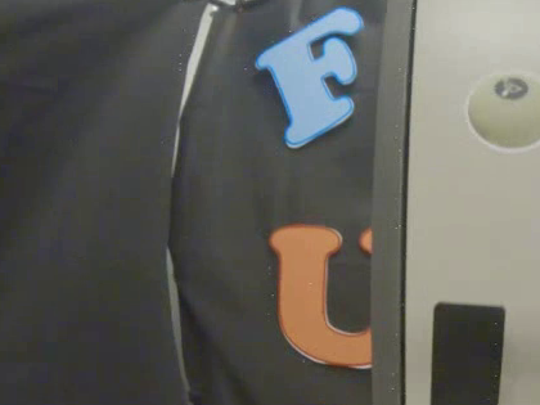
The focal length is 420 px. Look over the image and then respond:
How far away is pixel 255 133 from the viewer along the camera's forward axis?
3.198ft

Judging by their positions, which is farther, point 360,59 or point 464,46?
point 360,59

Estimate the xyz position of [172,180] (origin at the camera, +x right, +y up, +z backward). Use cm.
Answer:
(-25.6, 6.9, -107.9)

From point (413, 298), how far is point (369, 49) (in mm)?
797

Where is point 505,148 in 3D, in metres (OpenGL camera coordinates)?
(0.105, 0.032, -0.170)

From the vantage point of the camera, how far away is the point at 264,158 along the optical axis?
0.936 metres

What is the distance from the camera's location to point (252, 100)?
3.273ft

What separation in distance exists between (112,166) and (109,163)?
0.010 m

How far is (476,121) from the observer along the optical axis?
0.179 m

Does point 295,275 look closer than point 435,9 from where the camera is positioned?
No

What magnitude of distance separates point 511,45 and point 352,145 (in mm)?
651

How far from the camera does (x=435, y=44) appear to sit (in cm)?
20.0

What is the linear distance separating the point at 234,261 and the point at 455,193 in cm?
78.9

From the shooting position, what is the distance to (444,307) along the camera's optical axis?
17.7cm

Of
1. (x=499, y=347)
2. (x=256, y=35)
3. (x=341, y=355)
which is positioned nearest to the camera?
(x=499, y=347)

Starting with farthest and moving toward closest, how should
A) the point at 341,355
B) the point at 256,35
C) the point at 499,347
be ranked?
the point at 256,35
the point at 341,355
the point at 499,347

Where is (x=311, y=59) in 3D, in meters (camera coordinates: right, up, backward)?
(0.068, 0.372, -0.920)

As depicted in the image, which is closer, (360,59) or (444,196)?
(444,196)

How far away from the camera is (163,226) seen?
1048 millimetres

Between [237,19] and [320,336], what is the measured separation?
959mm

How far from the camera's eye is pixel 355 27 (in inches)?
34.47

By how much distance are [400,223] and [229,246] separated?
0.778 meters

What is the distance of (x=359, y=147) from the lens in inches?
32.12
